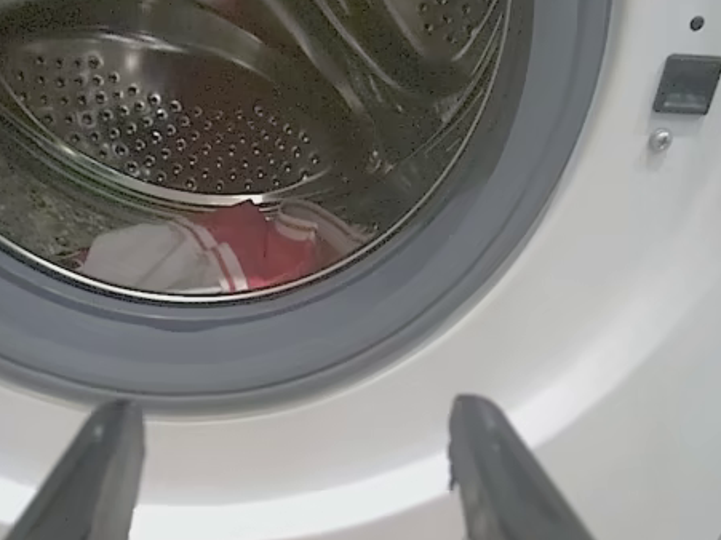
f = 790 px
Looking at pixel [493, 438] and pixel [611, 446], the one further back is pixel [611, 446].
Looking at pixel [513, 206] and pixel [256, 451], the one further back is pixel [256, 451].
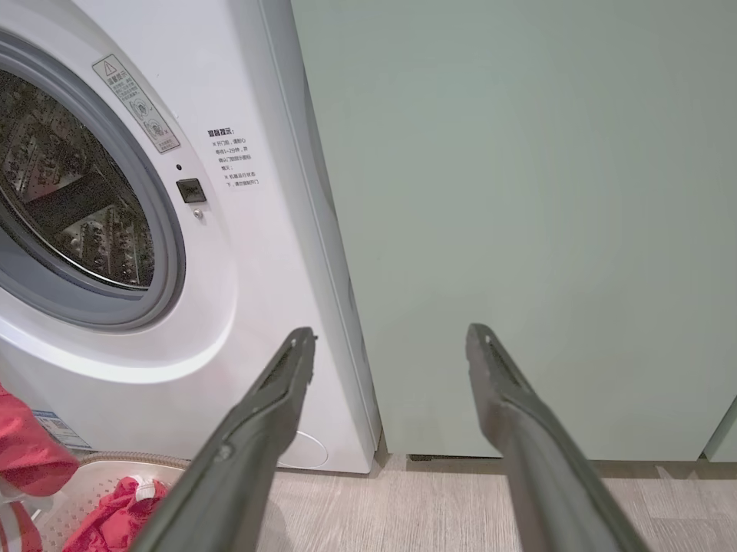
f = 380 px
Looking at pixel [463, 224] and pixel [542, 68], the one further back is pixel [463, 224].
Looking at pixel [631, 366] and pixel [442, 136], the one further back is pixel [631, 366].
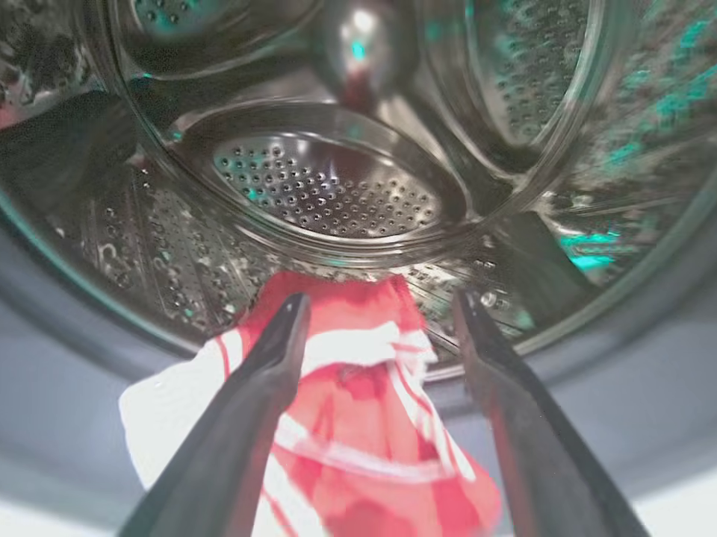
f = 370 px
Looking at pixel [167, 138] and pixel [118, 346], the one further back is pixel [167, 138].
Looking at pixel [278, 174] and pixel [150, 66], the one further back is pixel [278, 174].
